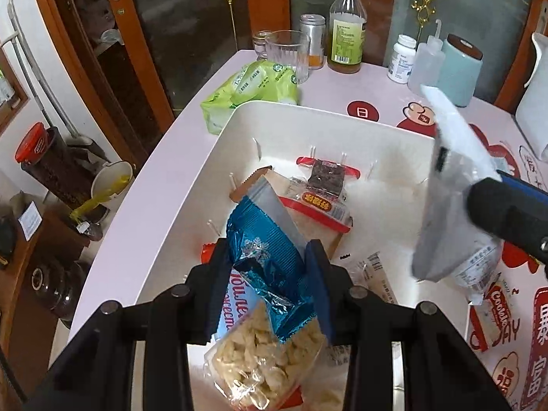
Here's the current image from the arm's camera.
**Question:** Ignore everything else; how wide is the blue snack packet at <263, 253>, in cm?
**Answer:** Somewhere near 3.6 cm.

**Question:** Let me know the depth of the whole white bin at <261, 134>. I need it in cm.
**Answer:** It's 28.4 cm away.

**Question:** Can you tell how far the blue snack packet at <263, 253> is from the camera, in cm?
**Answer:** The depth is 11.1 cm.

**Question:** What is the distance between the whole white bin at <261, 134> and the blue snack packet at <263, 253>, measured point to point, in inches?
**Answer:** Close to 7.7 in.

